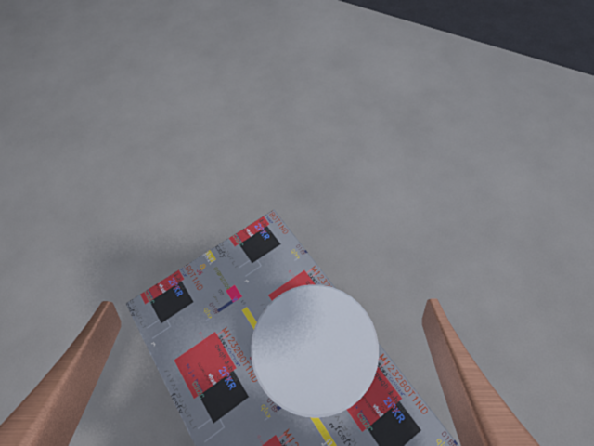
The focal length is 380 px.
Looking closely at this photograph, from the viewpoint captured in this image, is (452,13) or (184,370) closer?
(184,370)

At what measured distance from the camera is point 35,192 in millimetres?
308

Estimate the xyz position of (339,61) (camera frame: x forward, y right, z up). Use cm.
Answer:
(35.5, 3.9, 15.0)

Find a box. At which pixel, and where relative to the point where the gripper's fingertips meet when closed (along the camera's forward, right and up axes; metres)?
(215,352), offset (0.069, -0.034, -0.038)

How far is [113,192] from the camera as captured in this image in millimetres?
303

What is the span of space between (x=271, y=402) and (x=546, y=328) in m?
0.177

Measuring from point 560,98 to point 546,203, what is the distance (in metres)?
0.108

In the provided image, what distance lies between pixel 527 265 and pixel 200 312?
0.707 feet

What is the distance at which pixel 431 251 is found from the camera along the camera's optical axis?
265mm

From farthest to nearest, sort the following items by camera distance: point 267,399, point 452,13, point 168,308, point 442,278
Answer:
1. point 452,13
2. point 442,278
3. point 168,308
4. point 267,399

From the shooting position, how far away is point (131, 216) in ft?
0.960

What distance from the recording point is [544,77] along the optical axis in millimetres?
332

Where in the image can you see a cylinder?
(315, 350)

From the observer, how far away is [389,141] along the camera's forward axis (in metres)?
0.310

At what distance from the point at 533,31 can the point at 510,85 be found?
4.949 ft

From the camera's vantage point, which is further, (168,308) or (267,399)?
(168,308)

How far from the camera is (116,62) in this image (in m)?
0.373

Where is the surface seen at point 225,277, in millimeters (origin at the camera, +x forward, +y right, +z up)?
(221, -42, -32)

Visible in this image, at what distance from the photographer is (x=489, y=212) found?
0.276 metres
